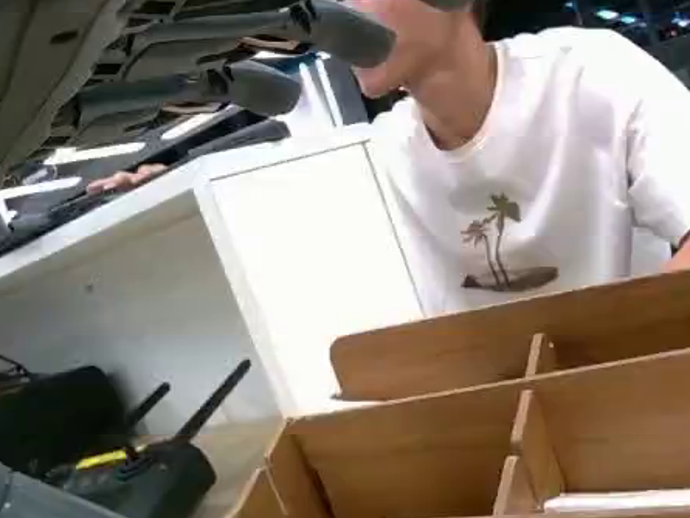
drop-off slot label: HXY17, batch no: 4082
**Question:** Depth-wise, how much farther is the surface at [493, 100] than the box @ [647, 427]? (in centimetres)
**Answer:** Around 61.1 centimeters, I think.

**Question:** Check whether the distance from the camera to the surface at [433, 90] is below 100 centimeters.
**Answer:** yep

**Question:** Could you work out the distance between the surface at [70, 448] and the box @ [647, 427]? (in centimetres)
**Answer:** About 69.2 centimeters.

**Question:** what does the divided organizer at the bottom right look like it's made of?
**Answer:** Wood or wood-look board

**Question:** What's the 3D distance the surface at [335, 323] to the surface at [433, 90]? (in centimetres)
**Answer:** About 39.2 centimeters.

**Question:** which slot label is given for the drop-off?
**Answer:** The drop-off slot label is HXY17.

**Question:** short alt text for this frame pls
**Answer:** Wrist-cam view of person in palm tree tee

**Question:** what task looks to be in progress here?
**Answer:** It's not clear from this frame, but the gripper is held above a divided wooden organizer with a person close by.

